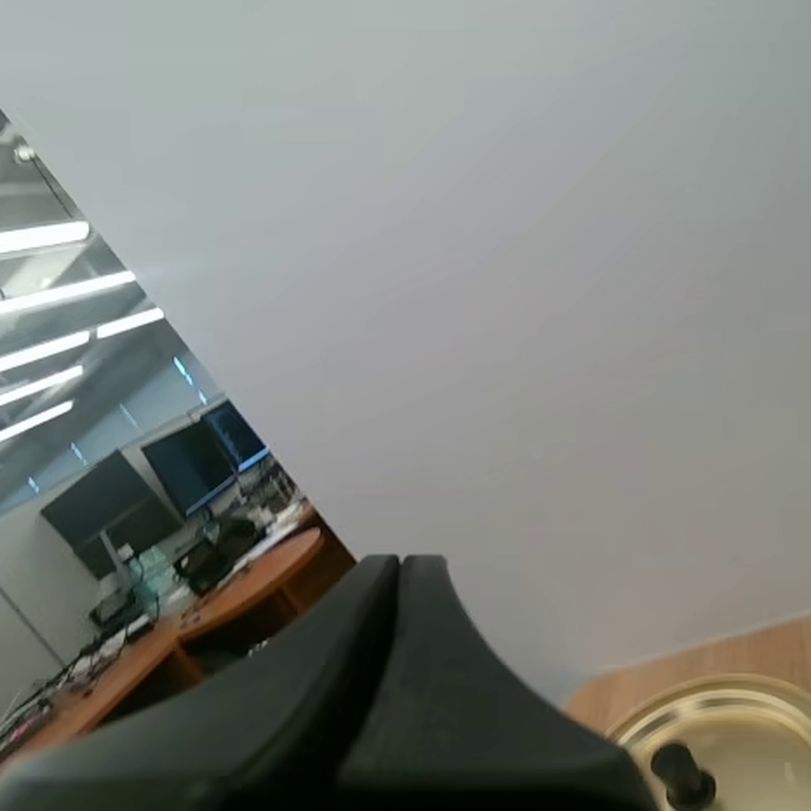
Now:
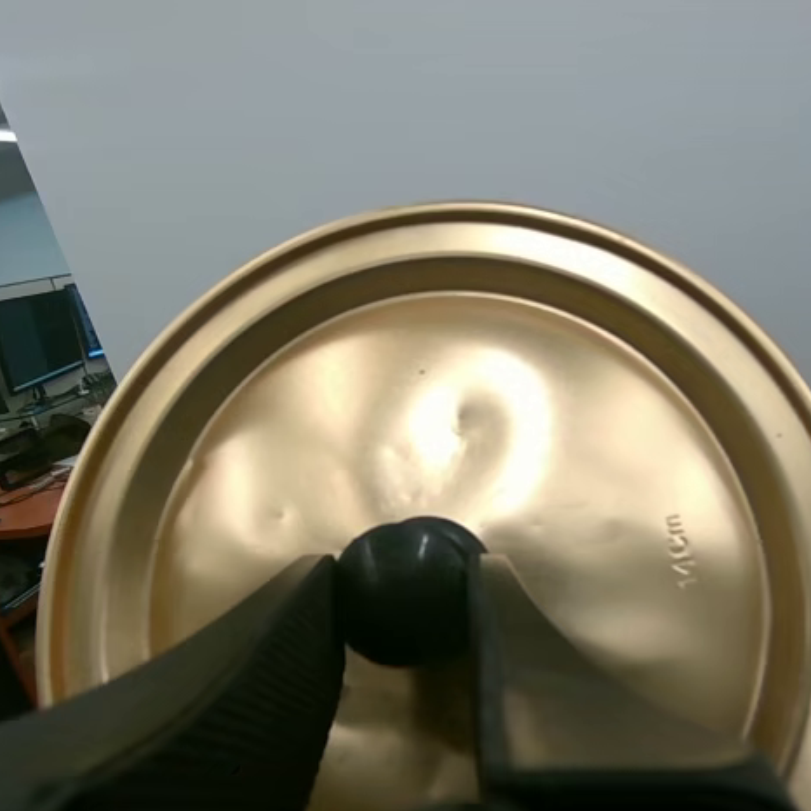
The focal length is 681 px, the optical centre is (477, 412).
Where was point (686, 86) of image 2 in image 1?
out of view
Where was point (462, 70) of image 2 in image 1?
out of view
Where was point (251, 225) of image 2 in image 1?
[225, 122]
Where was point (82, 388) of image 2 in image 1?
[241, 498]
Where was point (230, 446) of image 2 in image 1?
out of view
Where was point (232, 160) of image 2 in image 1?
[189, 71]
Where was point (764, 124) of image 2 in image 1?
out of view
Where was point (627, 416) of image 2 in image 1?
out of view
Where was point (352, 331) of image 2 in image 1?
out of view
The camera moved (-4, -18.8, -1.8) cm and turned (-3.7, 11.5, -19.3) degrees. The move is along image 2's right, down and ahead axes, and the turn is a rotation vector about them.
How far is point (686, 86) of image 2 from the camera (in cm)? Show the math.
In image 1: out of view, so can't triangulate
Depth ≈ 37.8 cm
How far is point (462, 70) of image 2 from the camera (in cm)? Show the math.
In image 1: out of view, so can't triangulate
Depth ≈ 40.2 cm
